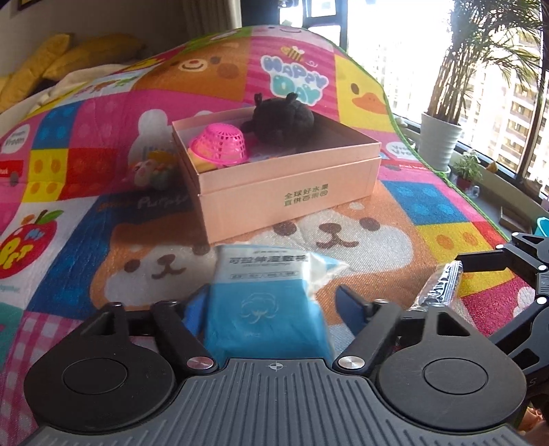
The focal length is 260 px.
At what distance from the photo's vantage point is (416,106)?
1874mm

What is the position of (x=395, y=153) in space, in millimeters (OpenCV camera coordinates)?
(221, -133, 422)

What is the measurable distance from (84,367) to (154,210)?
24.0 cm

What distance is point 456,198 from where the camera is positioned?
0.984 feet

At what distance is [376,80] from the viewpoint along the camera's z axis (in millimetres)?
508

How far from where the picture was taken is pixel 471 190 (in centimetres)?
133.6

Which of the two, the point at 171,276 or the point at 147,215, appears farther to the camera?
the point at 147,215

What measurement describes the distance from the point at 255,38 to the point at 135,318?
1.759 ft

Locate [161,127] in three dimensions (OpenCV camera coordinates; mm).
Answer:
(-171, -150, 346)

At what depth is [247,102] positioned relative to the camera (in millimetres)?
393

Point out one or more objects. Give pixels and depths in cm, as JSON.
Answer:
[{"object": "play mat", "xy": [429, 213], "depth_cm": 26.6}, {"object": "black plush toy", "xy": [285, 117], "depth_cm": 30.3}, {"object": "pink box", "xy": [288, 192], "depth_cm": 22.8}, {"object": "pink basket", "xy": [220, 144], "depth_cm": 29.0}, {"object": "blue packet", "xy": [266, 309], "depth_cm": 11.3}]

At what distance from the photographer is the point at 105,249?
212 mm

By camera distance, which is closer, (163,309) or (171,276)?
(163,309)

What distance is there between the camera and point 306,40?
45.3cm

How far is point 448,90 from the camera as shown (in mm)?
1195

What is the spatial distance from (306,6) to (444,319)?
3.333m

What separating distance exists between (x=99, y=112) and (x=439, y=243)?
0.499 metres

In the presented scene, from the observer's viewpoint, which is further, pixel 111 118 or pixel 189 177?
pixel 111 118
